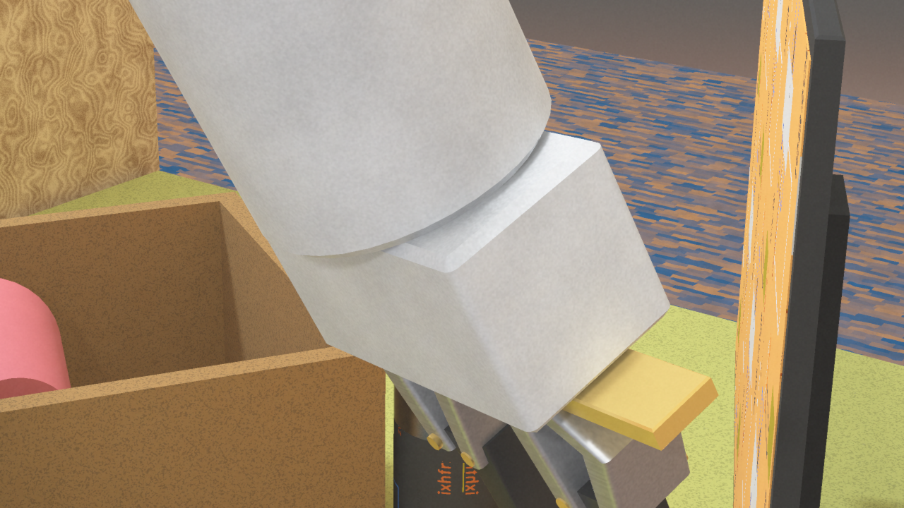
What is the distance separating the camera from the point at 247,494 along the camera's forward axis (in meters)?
0.835

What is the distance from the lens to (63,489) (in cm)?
79.4

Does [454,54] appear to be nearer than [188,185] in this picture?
Yes

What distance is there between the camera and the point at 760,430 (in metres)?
0.600

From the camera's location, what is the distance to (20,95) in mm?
1491

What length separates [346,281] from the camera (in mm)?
384

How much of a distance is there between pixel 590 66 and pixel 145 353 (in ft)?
15.043

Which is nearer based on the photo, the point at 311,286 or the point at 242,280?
the point at 311,286

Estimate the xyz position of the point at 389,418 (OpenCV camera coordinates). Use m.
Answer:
(-0.042, 0.111, 1.148)

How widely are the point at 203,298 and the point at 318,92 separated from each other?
74.6cm

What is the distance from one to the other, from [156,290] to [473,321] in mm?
727

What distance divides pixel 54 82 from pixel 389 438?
1.895ft

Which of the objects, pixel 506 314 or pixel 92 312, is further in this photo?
pixel 92 312

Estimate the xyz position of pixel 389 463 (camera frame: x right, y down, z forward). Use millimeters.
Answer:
(-40, 134, 1088)

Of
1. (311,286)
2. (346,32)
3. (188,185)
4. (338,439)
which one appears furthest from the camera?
(188,185)

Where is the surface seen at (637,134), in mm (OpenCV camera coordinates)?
(528, -341, 4842)

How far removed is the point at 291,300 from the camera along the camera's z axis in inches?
36.55

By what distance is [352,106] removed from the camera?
0.331 m

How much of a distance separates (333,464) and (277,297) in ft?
0.452

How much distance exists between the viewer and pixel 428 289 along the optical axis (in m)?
0.350

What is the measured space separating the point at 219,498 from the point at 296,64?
533mm

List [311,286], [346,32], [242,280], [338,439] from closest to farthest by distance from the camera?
[346,32] < [311,286] < [338,439] < [242,280]

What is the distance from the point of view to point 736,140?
479.9 cm
